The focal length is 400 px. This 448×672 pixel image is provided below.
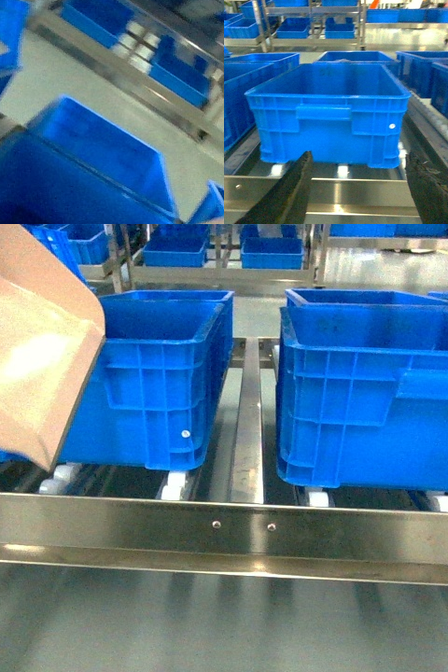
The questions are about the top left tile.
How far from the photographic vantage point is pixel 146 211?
0.677 m

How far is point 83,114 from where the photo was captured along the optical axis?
3.388 feet

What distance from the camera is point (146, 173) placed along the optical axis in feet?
3.231

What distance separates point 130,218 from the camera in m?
0.690

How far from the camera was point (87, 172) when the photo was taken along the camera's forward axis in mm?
685

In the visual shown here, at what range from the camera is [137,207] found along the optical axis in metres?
0.683

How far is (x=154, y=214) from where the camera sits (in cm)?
66.9
